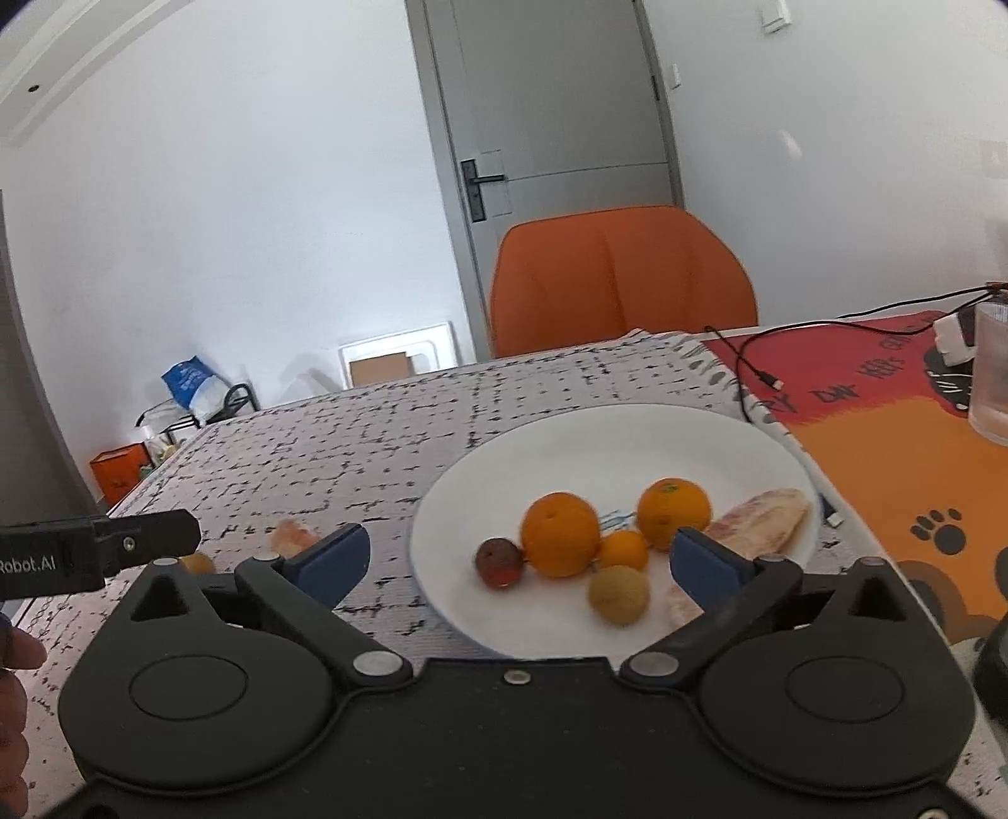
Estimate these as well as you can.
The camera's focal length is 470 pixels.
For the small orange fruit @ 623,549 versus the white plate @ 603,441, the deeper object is the white plate.
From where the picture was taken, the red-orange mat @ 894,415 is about 0.302 meters away.
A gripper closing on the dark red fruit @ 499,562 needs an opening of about 0.024 meters.
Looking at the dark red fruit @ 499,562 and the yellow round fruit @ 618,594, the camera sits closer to the yellow round fruit.
